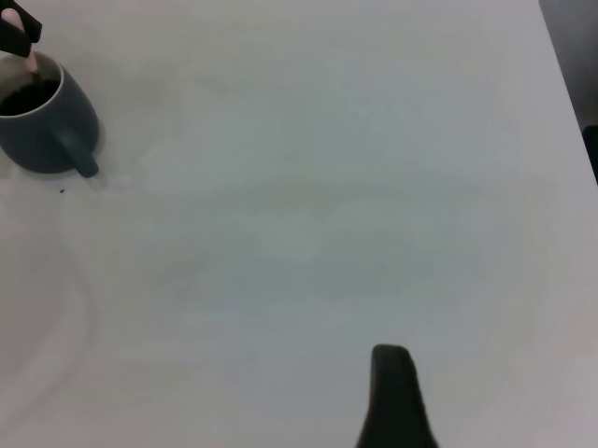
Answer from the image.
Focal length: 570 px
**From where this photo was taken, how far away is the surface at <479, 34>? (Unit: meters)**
0.657 meters

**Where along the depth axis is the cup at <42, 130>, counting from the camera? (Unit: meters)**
0.497 meters

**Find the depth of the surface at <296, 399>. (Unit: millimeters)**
459 millimeters

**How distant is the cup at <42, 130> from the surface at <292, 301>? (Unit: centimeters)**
26.4 centimeters

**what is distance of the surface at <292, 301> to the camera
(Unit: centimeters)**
49.9 centimeters

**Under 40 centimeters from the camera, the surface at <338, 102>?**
no

